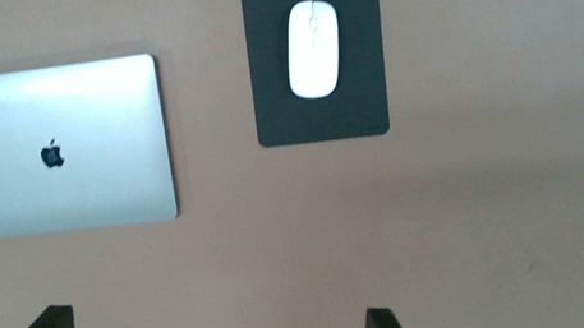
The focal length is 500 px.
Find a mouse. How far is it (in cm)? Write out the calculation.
Pixel: (313, 18)
Endpoints: (313, 0), (313, 97)
Apparent size = 97 - 0 = 97 px
True size ≈ 11.4 cm
Depth = focal length * true size / apparent size = 500 * 11.4 / 97 = 58.8 cm
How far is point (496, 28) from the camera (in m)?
0.591
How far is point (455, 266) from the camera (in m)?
0.641
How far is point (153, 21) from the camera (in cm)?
61.0
